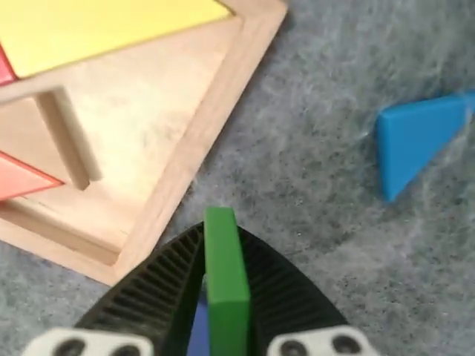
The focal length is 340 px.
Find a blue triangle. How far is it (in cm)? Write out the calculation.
Pixel: (412, 144)
Endpoints: (389, 106), (436, 151)
Size in the image = √((436 − 389)² + (151 − 106)²) = 65 px
Physical size ≈ 2.3 cm
Distance from the camera = focal length × physical size ÷ size in the image = 340 × 2.3 ÷ 65 = 12.0 cm
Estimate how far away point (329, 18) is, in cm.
11.2
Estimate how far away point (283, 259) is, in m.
0.107
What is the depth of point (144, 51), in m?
0.112
